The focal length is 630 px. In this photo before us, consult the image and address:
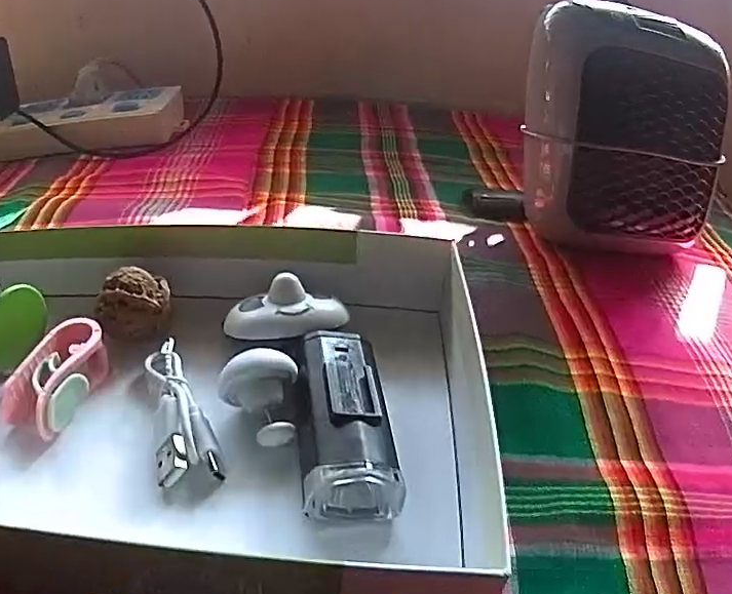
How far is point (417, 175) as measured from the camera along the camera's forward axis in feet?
1.296

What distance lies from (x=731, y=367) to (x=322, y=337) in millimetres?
197

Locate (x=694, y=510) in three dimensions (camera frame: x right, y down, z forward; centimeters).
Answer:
(11.7, 6.4, 18.9)

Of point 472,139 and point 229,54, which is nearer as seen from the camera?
point 472,139

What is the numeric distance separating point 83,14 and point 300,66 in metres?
0.192

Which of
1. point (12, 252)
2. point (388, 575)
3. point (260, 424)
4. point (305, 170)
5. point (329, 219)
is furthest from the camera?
point (305, 170)

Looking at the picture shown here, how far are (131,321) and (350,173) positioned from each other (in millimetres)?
207

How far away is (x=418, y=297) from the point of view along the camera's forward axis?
25.7cm

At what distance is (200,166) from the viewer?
38.6 centimetres

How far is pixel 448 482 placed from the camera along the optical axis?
0.616 ft

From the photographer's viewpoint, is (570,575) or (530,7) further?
(530,7)

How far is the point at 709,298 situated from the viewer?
0.317 m

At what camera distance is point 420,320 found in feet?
0.837

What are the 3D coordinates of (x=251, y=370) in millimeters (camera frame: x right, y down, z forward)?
(-35, 23, 192)

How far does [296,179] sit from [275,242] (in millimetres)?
142

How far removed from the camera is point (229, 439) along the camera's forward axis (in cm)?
19.5

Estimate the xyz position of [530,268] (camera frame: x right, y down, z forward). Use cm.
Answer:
(8.2, -1.7, 31.0)

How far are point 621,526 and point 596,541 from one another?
0.038 ft

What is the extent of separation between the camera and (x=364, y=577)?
124 millimetres

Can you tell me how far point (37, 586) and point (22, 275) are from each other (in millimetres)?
159

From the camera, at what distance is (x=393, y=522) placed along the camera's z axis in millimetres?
173

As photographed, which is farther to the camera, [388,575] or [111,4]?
[111,4]

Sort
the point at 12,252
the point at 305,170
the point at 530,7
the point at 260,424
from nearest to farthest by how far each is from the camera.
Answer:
the point at 260,424 → the point at 12,252 → the point at 305,170 → the point at 530,7
